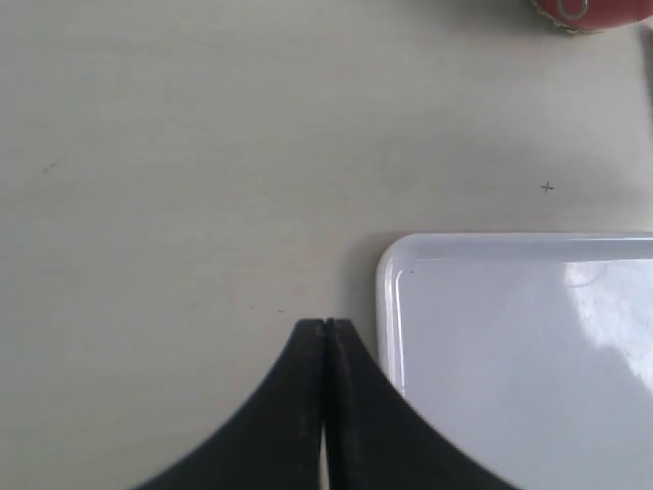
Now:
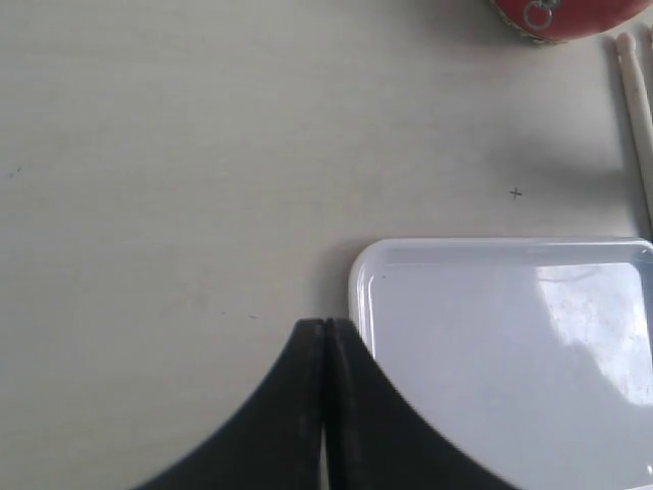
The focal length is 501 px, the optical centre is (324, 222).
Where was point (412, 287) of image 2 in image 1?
[440, 282]
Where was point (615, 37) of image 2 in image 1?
[651, 27]
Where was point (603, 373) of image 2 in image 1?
[635, 373]
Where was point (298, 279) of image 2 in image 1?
[325, 273]
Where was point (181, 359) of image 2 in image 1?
[210, 352]
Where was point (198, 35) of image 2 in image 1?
[227, 29]
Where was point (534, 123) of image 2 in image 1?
[566, 115]
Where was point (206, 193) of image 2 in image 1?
[235, 188]
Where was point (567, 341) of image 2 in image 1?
[599, 339]
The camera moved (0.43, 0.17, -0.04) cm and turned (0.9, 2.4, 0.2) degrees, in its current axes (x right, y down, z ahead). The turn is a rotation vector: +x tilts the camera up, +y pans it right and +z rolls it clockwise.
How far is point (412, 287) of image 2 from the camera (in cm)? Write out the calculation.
Same point in image 1: (440, 282)
Lens distortion: small
With the camera's turn undone = (440, 282) rotated by (-0.9, -2.4, -0.2) degrees = (419, 289)
Shift in x = 419 - 412 = 7 px, too small to triangulate
Depth by eye ~ 32.9 cm
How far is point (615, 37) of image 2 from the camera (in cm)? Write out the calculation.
Same point in image 1: (651, 27)
Lens distortion: small
With the camera's turn undone = (651, 27) rotated by (-0.9, -2.4, -0.2) degrees = (619, 40)
Shift in x = 619 - 615 = 4 px, too small to triangulate
Depth by eye ~ 42.4 cm
